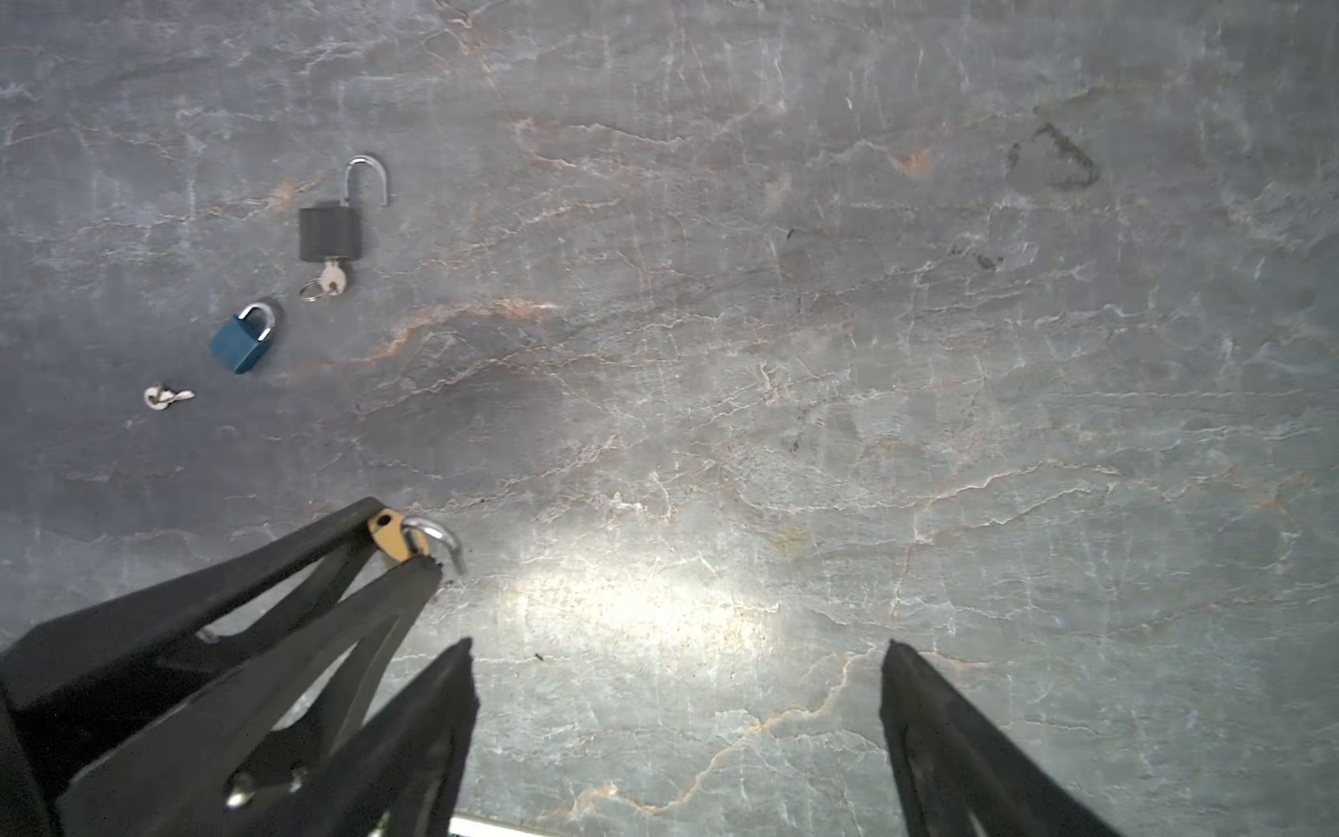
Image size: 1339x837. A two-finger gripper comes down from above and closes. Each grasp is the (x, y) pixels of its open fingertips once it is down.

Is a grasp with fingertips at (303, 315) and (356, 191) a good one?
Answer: No

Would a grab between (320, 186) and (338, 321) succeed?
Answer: Yes

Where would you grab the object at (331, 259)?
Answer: [[292, 232], [375, 258]]

